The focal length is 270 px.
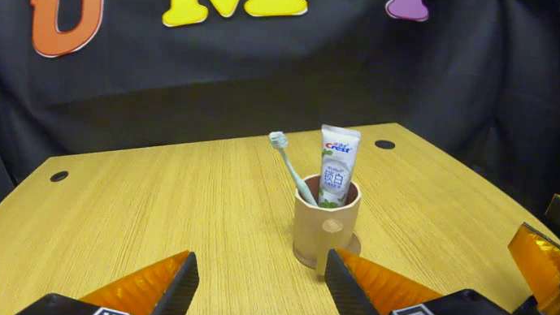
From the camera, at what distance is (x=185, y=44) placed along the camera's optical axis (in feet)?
1.535

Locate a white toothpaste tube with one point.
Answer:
(339,166)

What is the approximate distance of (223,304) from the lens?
25.9 centimetres

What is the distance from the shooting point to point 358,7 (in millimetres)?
491

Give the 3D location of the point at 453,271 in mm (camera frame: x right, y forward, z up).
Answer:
(242, 265, -177)

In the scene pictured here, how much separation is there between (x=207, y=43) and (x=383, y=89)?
1.524ft

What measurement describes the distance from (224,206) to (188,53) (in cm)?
36.0

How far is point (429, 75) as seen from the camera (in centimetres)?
61.5

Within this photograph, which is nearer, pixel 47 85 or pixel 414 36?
pixel 47 85

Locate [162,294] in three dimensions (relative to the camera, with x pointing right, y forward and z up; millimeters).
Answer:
(-51, 92, -70)

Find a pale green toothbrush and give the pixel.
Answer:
(290, 168)

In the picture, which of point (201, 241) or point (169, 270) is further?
point (201, 241)

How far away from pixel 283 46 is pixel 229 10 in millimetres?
150

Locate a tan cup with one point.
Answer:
[325, 230]

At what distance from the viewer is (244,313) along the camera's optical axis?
24.9 cm

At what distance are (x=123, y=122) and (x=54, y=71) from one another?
23.2 cm

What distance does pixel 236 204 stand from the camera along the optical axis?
42.0 cm

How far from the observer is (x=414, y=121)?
0.688 metres

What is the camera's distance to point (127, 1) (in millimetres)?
373

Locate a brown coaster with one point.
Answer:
(353, 248)

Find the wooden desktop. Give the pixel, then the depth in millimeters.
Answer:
[135, 221], 382 millimeters

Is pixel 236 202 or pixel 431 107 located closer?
pixel 236 202
